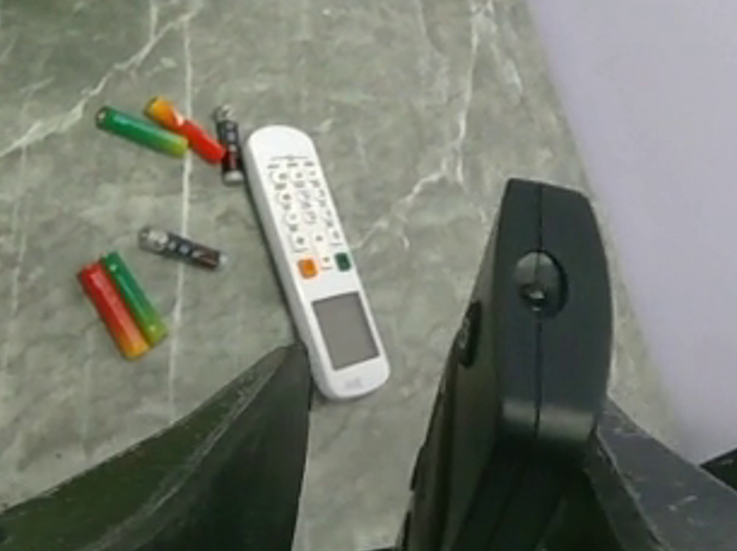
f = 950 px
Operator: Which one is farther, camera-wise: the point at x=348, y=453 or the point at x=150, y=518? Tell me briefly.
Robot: The point at x=348, y=453 is the more distant one.
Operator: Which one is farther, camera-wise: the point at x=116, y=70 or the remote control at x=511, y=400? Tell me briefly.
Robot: The point at x=116, y=70 is the more distant one.
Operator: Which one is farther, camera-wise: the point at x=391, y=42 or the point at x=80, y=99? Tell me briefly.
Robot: The point at x=391, y=42 is the more distant one.
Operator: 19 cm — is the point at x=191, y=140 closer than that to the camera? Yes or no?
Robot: No.
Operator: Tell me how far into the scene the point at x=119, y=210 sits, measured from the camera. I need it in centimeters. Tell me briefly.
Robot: Roughly 43.8 cm from the viewpoint.
